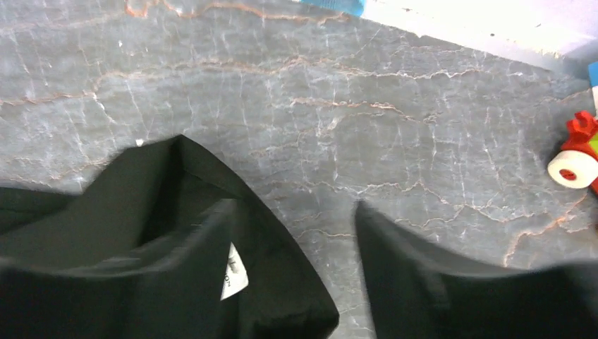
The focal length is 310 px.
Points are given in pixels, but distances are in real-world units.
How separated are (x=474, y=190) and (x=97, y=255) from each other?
0.25 m

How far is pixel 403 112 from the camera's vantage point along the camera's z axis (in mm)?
224

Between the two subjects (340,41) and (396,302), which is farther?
(340,41)

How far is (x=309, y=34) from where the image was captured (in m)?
0.22

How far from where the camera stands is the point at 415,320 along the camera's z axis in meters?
0.07

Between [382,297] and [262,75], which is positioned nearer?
[382,297]

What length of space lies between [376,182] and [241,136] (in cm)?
9.9

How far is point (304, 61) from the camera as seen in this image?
216 mm

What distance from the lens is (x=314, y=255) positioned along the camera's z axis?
20.1cm

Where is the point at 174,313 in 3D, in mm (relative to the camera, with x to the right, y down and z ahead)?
(-32, 37, 78)

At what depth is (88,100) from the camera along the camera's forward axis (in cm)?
19.0

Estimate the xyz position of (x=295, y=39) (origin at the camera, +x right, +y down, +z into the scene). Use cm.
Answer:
(-0.2, -9.3, 21.6)

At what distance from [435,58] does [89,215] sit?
0.26 meters

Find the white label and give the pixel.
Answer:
(233,272)

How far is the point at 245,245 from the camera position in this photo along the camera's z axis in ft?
0.60

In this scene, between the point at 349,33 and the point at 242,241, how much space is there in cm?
16.6

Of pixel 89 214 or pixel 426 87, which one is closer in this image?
pixel 89 214

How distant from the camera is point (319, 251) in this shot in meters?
0.20
